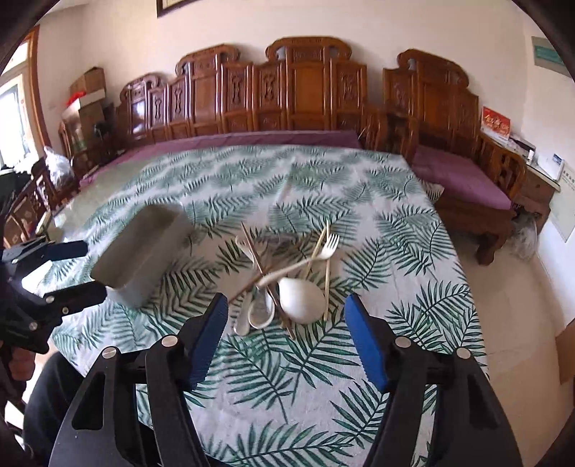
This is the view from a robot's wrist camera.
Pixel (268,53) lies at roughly 100.1 cm from the camera.
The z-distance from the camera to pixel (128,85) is 118.5 cm.
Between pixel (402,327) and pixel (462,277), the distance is 16.2 cm.
